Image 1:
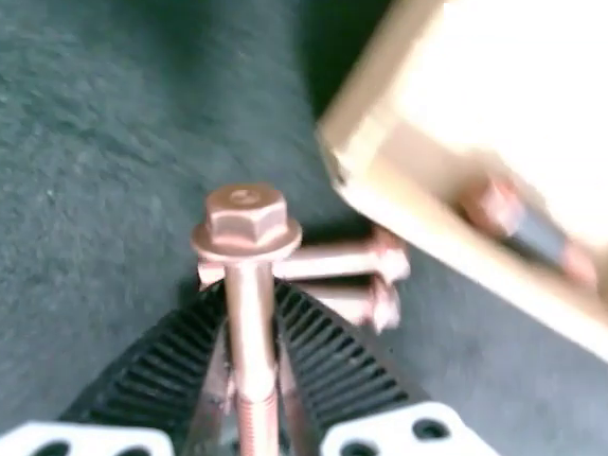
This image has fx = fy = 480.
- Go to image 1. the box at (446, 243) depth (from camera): 5 inches
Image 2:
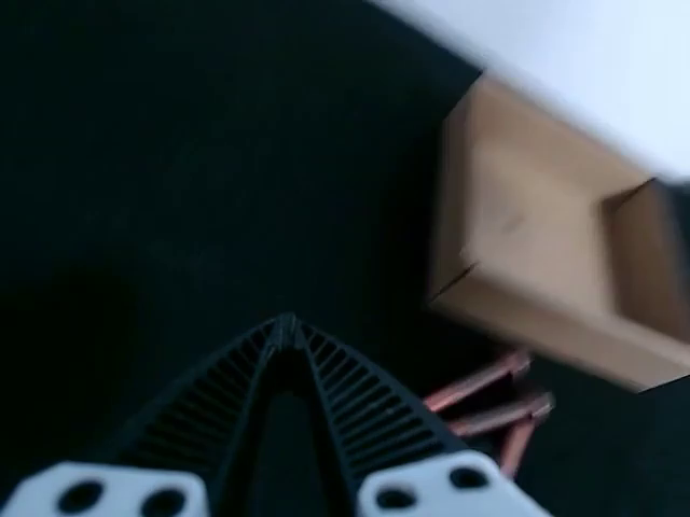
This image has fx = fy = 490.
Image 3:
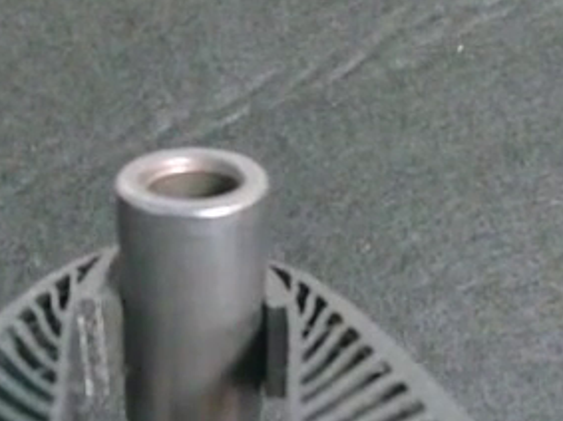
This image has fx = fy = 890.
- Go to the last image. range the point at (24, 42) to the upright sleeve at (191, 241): 7 inches
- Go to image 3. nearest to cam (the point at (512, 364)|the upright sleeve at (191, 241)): the upright sleeve at (191, 241)
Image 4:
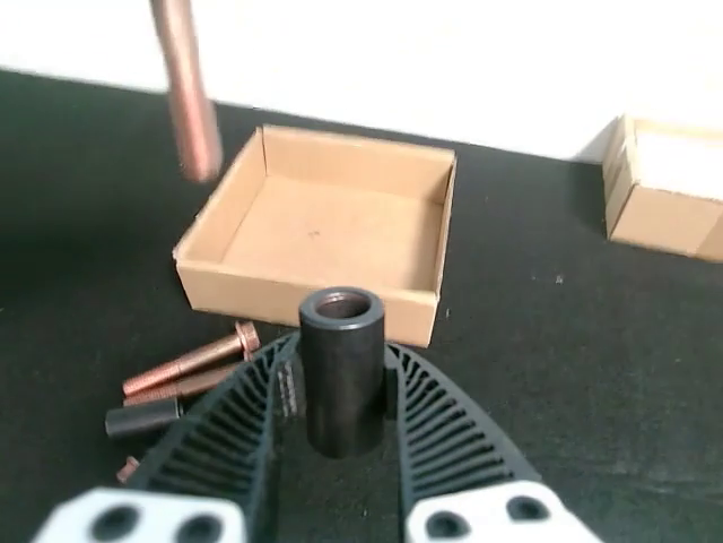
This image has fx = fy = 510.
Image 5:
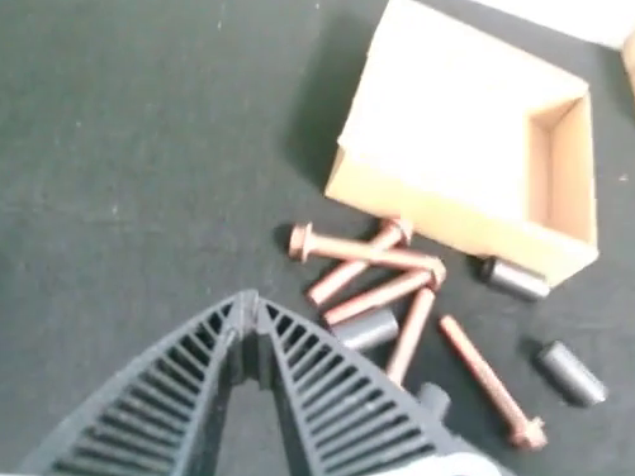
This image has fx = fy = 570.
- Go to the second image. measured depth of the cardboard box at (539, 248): 12 inches
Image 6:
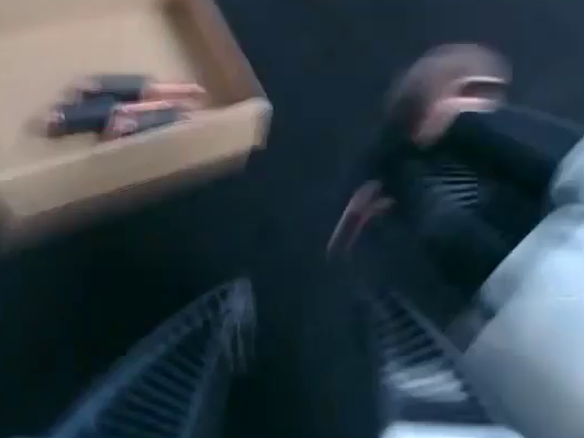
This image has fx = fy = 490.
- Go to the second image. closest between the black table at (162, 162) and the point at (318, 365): the point at (318, 365)
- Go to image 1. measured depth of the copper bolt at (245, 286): 4 inches
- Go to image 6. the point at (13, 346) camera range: 10 inches
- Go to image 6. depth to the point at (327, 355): 10 inches
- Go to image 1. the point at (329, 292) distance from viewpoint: 7 inches
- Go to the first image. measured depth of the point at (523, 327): 8 inches
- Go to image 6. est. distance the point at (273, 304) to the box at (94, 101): 7 inches
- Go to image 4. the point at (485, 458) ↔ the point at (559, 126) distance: 17 inches
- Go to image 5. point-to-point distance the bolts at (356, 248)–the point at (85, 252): 5 inches
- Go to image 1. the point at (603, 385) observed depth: 9 inches
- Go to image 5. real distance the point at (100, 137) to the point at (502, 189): 10 inches
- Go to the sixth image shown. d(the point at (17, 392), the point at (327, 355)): 6 inches
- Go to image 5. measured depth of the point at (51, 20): 14 inches
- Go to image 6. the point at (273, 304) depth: 11 inches
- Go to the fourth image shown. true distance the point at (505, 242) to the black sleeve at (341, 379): 12 inches
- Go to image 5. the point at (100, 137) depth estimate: 12 inches
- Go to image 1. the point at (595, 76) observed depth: 6 inches
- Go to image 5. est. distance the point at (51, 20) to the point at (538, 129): 13 inches
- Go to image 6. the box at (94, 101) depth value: 12 inches
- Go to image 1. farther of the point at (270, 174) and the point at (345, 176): the point at (270, 174)
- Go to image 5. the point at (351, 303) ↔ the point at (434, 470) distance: 8 inches
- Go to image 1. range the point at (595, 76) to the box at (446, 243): 3 inches
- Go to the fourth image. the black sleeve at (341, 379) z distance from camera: 5 inches
